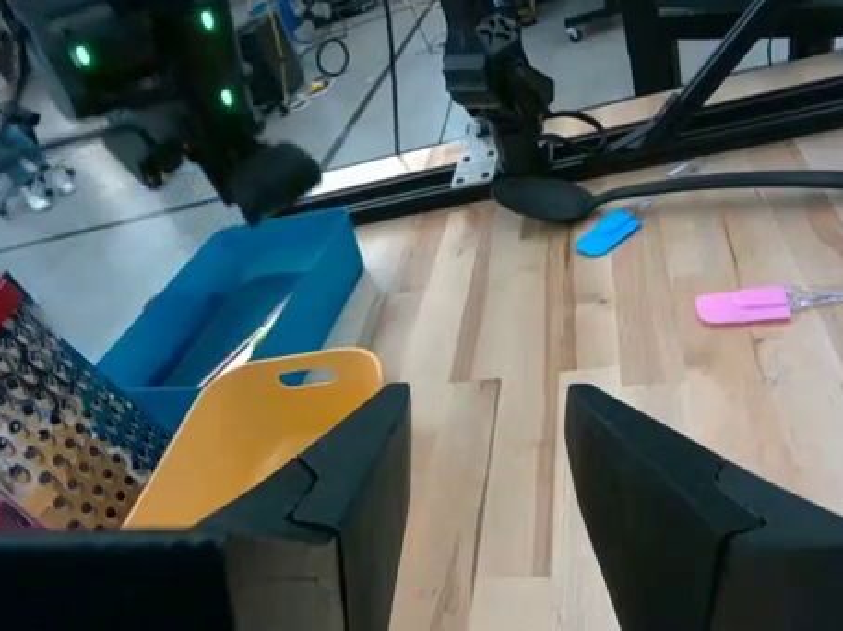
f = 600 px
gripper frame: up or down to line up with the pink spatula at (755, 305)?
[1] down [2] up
1
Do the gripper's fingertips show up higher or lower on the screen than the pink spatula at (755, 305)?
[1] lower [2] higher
1
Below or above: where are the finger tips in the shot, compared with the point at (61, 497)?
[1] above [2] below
1
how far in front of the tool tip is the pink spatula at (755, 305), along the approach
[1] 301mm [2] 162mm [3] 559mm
1
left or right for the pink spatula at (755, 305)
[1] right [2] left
1
